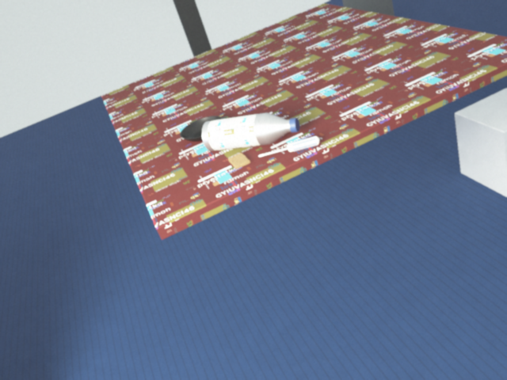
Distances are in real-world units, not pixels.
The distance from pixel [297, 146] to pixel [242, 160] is 4.8 inches.
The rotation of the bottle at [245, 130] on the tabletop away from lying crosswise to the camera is 18°.
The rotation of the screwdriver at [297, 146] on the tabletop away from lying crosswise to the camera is 0°.
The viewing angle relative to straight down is 60°.
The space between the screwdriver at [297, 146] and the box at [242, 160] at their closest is 0.8 inches.
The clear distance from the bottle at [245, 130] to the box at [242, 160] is 0.7 inches.
